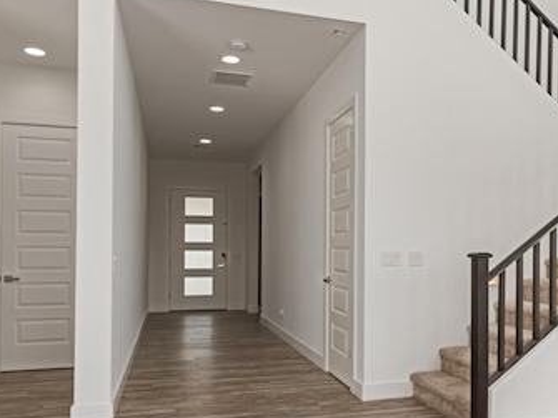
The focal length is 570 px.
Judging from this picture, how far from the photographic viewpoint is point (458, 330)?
4.47m

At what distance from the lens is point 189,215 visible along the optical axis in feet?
34.6

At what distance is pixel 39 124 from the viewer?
562cm

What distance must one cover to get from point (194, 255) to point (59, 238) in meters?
4.93

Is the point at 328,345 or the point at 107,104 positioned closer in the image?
the point at 107,104

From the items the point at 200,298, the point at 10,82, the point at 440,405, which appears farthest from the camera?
the point at 200,298

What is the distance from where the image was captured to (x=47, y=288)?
222 inches

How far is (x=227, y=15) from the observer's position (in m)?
4.25

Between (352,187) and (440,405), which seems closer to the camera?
(440,405)

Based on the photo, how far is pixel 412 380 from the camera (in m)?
4.28

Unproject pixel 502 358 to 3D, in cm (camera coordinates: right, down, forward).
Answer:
(135, 91, 333)

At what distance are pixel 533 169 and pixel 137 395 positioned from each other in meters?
3.73

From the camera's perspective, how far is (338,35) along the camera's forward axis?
455 centimetres

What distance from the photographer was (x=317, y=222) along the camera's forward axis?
5.72 metres

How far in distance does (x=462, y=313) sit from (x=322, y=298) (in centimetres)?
148

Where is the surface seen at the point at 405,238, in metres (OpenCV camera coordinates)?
(1.00, 0.23, 4.36)

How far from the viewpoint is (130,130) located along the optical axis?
5.36m

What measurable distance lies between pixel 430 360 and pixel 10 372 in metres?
3.78

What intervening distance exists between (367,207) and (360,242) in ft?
0.95

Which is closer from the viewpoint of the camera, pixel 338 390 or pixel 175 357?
pixel 338 390

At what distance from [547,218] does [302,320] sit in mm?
2850

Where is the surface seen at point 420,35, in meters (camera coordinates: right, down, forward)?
(1.14, -1.38, 4.44)

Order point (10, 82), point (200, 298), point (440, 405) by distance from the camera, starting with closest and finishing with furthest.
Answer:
point (440, 405), point (10, 82), point (200, 298)
